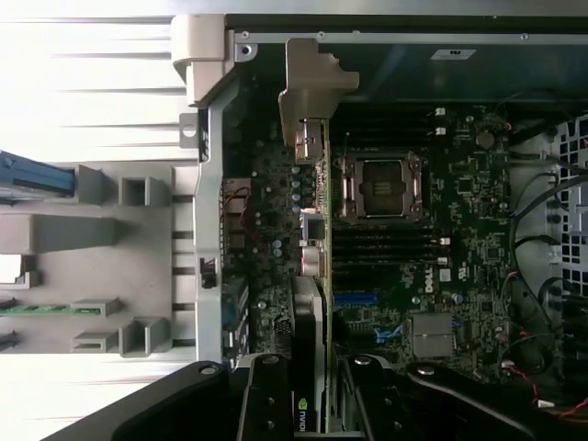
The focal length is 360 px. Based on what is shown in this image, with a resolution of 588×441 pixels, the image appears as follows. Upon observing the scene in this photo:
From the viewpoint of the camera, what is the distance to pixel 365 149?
38.6 centimetres

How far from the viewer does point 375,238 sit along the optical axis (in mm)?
384

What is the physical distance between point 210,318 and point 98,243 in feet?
0.653

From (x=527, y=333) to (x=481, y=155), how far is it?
0.651 feet

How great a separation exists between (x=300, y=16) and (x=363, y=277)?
254 mm

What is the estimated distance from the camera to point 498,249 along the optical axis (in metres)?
0.391

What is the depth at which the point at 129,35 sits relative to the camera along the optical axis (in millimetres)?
399

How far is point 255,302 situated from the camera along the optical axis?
38.3cm

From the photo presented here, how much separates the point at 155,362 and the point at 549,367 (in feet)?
1.382

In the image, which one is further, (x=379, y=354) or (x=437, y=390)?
(x=379, y=354)

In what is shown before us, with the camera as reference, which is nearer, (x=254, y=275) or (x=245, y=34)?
(x=245, y=34)

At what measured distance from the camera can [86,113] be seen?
15.69 inches

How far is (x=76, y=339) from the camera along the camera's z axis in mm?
367

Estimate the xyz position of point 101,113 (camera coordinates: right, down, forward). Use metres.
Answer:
(-0.213, -0.124, 0.399)

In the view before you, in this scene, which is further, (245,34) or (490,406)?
(245,34)

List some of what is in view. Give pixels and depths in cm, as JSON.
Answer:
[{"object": "CPU socket", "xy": [381, 186], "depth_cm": 38.4}, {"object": "motherboard", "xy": [441, 266], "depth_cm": 39.0}, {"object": "gpu", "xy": [312, 304], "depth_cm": 13.9}]

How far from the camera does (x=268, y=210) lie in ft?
1.254

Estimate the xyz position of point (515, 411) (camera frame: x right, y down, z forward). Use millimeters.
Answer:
(50, 42, 81)
